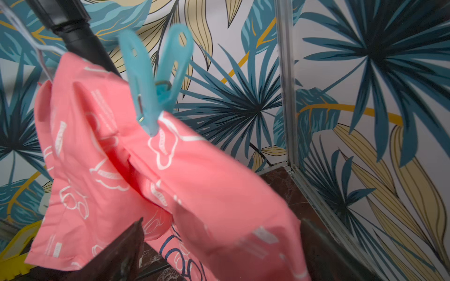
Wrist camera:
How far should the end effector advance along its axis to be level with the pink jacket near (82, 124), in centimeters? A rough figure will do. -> Only counting the approach direction, the pink jacket near (82, 124) is forward of the fingertip plane by 5 cm.
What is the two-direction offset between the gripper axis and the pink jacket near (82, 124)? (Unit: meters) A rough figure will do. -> To line the gripper up with the pink jacket near (82, 124) in its own frame, it should move 0.11 m to the left and 0.04 m up.
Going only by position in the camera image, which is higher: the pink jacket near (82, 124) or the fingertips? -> The pink jacket near (82, 124) is higher in the camera image.
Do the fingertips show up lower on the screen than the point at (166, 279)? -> No.
